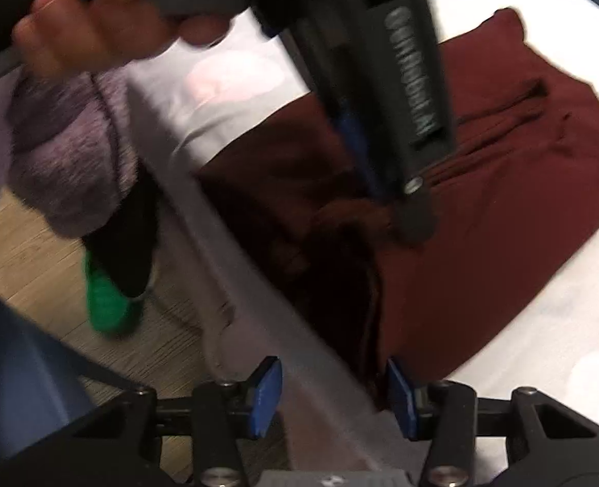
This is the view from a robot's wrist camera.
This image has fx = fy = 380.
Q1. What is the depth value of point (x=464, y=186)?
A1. 193 millimetres.

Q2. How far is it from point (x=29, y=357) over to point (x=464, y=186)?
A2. 256 millimetres.

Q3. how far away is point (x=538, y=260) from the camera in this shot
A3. 179 millimetres.

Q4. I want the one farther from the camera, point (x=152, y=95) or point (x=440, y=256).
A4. Point (x=152, y=95).

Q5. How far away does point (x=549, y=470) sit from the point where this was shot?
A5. 45 millimetres.

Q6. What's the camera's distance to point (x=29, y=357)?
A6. 168 millimetres.

